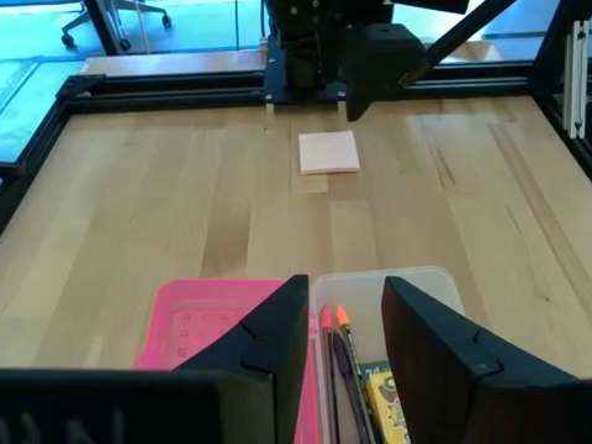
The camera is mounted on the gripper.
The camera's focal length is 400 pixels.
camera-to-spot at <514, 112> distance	58.3 cm
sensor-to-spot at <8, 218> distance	49.1 cm
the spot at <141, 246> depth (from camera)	45.5 cm
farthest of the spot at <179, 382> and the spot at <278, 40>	The spot at <278, 40>
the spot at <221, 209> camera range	48.6 cm
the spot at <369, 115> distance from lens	59.4 cm
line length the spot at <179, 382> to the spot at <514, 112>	66.7 cm
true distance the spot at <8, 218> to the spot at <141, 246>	18.0 cm
